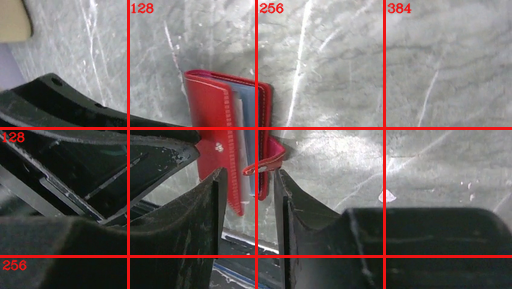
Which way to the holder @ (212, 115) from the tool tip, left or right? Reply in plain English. The holder @ (212, 115)? left.
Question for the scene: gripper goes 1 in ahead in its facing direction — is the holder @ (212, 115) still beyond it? yes
